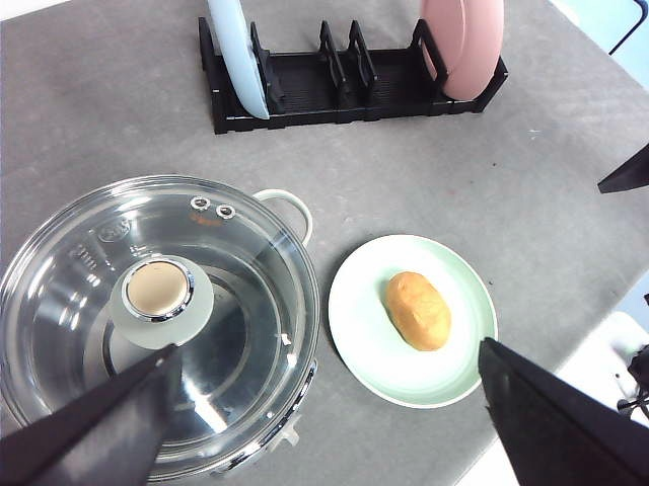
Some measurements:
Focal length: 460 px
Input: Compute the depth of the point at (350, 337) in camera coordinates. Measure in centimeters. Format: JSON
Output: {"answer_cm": 53.0}
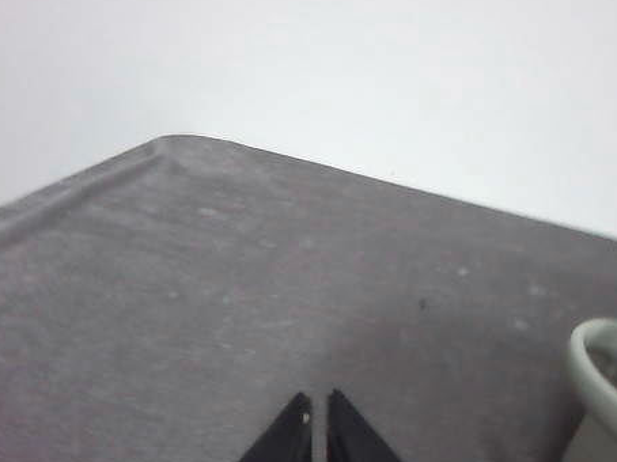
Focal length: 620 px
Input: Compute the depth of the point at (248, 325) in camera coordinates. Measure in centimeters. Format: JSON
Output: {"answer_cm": 42.3}
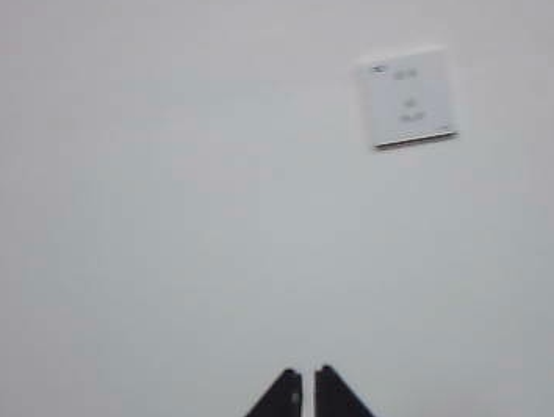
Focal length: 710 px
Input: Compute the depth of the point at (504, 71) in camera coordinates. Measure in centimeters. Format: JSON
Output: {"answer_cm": 73.1}
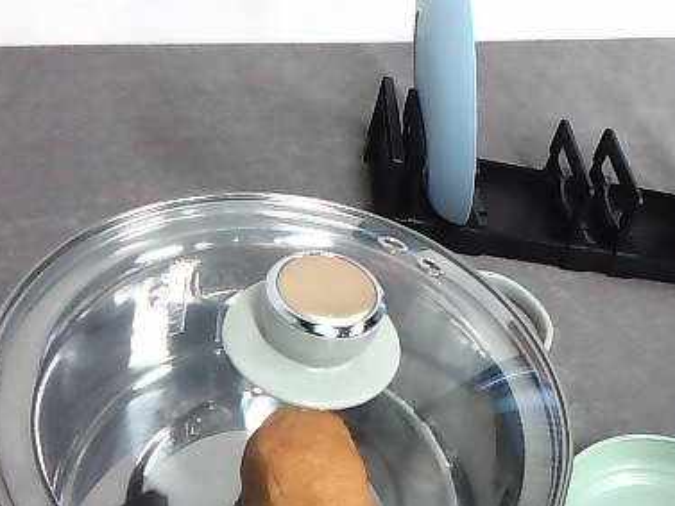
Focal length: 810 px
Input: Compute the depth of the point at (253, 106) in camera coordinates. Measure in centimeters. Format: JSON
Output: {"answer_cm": 77.0}
